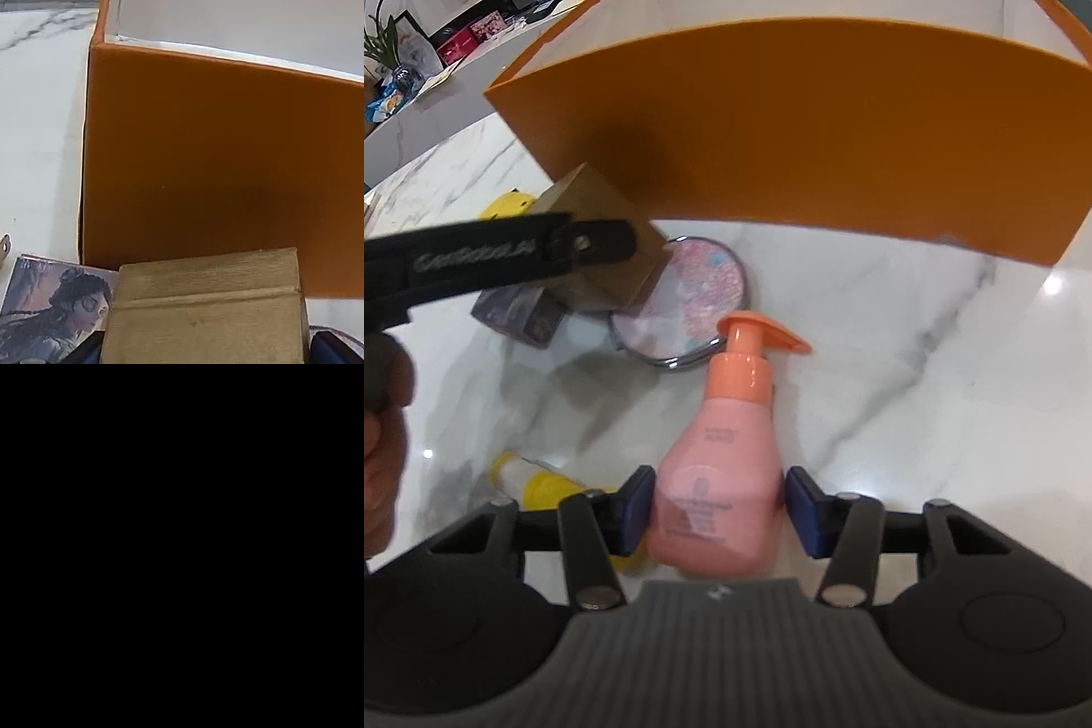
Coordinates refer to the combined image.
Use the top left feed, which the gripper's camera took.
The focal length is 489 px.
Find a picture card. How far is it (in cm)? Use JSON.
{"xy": [50, 307], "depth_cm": 17.1}
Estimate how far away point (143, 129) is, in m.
0.143
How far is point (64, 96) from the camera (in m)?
0.286
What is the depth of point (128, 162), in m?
0.153
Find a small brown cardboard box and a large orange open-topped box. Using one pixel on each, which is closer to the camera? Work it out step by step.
Small brown cardboard box: at (208, 344), depth ≈ 12.5 cm
Large orange open-topped box: at (345, 206), depth ≈ 17.9 cm
Compare the depths: 12.5 < 17.9
Closer to the camera: small brown cardboard box
